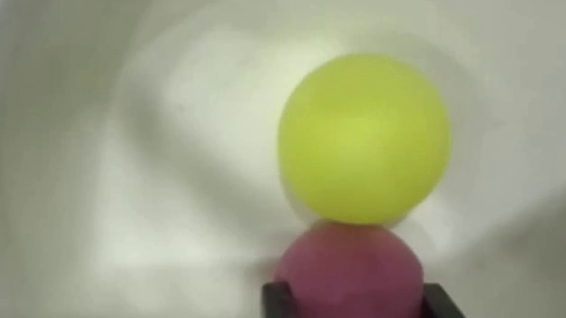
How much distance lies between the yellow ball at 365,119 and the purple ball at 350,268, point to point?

about 1.5 inches

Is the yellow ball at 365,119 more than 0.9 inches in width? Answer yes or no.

yes

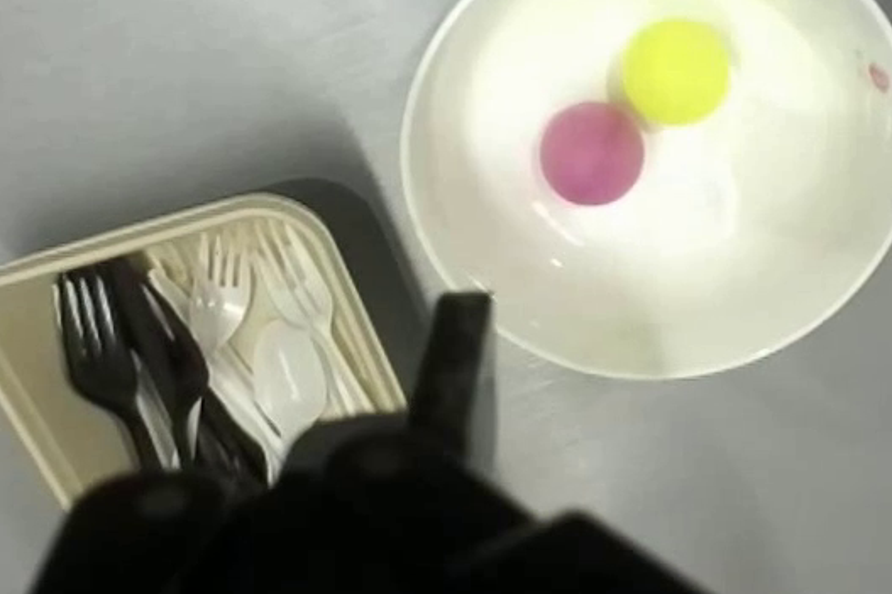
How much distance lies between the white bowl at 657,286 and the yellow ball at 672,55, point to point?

about 3.8 inches

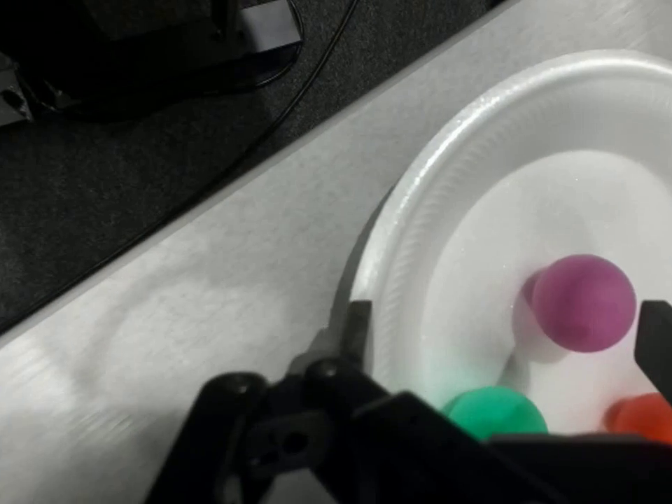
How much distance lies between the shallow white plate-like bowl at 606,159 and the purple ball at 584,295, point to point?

about 2.6 inches

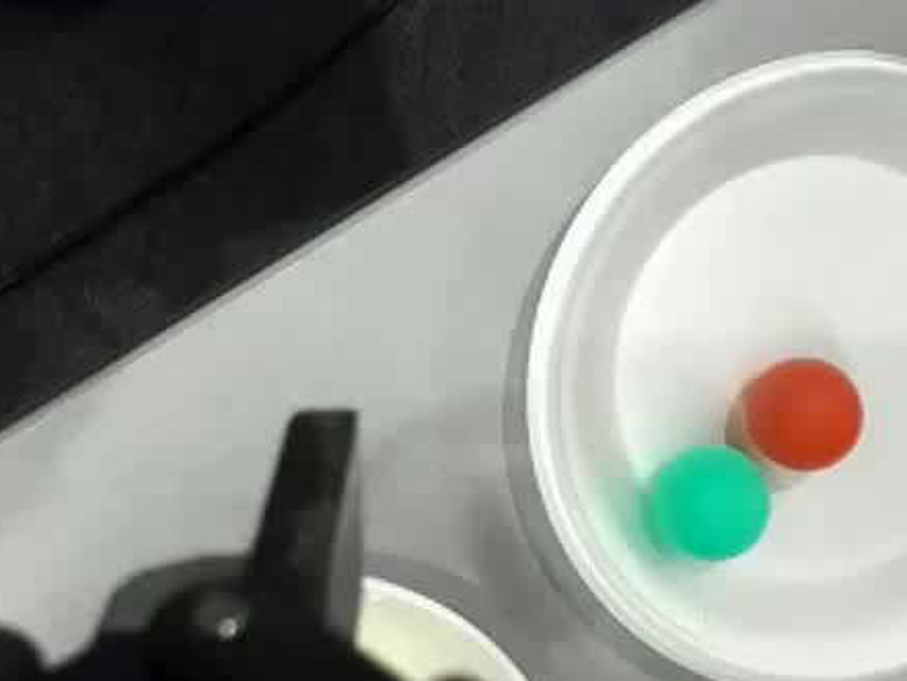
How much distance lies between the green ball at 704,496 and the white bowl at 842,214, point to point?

about 4.5 inches

